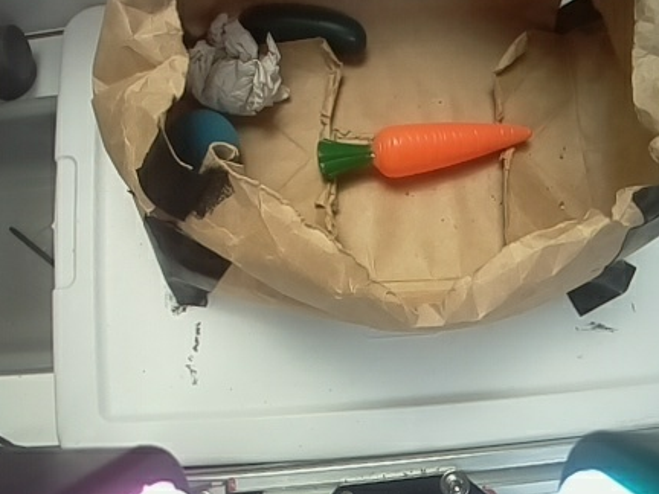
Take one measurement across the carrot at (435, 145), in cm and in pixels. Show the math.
Actual size ≈ 12.7 cm
Edge pixels: (319, 165), (529, 130)
Size in pixels = √((529 − 319)² + (165 − 130)²) = 213 px
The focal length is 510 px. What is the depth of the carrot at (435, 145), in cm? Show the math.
Distance from the camera = focal length × actual size ÷ size in pixels = 510 × 12.7 ÷ 213 = 30.4 cm
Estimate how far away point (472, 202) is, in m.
0.304
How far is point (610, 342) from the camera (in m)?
0.295
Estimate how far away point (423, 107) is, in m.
0.312
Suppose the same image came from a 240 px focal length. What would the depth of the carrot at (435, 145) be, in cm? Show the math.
Distance from the camera = focal length × actual size ÷ size in pixels = 240 × 12.7 ÷ 213 = 14.3 cm
